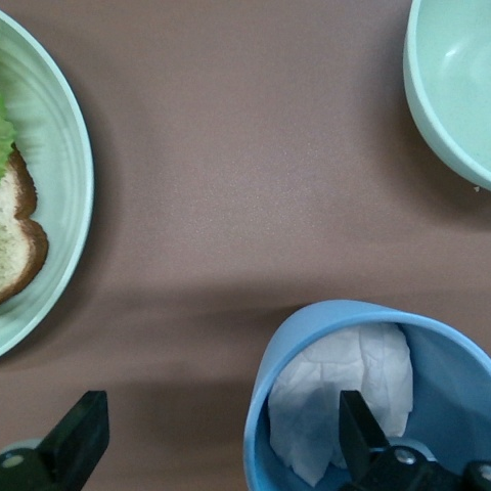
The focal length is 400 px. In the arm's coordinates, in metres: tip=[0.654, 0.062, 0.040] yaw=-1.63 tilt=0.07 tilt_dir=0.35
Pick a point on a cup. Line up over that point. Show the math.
Cup: at (465, 416)
Going straight down, the gripper lands at: (233, 363)
Offset right in the picture: about 0.087 m
Offset up in the picture: about 0.002 m
Picture right, in the arm's axes = (cos(yaw), sin(yaw)) = (cos(-1.63), sin(-1.63)) = (-0.059, -0.998)
Picture up, in the arm's axes = (-sin(yaw), cos(yaw)) = (0.998, -0.059)
Move = offset right * picture right + offset up * picture up = 0.087 * (-0.059, -0.998) + 0.002 * (0.998, -0.059) = (-0.003, -0.087) m
Target = tip + move = (0.654, 0.062) + (-0.003, -0.087) = (0.651, -0.025) m
Length of the move = sqrt((-0.003)^2 + (-0.087)^2) = 0.087 m
Lined up to begin with (within 0.02 m)? 0.087 >= 0.02, so no
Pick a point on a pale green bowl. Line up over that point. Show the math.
Pale green bowl: at (488, 63)
Going straight down, the gripper lands at: (233, 363)
Offset right in the picture: about 0.132 m
Offset up in the picture: about 0.153 m
Picture right, in the arm's axes = (cos(yaw), sin(yaw)) = (cos(-1.63), sin(-1.63)) = (-0.059, -0.998)
Picture up, in the arm's axes = (-sin(yaw), cos(yaw)) = (0.998, -0.059)
Move = offset right * picture right + offset up * picture up = 0.132 * (-0.059, -0.998) + 0.153 * (0.998, -0.059) = (0.145, -0.141) m
Target = tip + move = (0.654, 0.062) + (0.145, -0.141) = (0.799, -0.079) m
Length of the move = sqrt(0.145^2 + (-0.141)^2) = 0.202 m
Lined up to begin with (within 0.02 m)? 0.202 >= 0.02, so no
